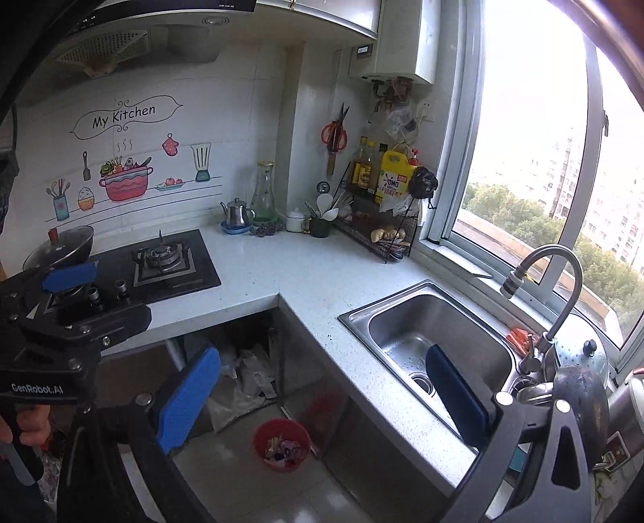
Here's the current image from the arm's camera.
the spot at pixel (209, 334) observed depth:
82.5 centimetres
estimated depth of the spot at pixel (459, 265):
75.3 centimetres
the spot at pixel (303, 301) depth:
62.9 centimetres
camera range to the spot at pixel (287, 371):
80.1 centimetres
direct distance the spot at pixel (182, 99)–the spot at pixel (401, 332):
117.9 centimetres
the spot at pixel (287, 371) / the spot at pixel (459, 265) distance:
70.5 centimetres
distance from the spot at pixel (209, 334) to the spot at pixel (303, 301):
45.5 centimetres
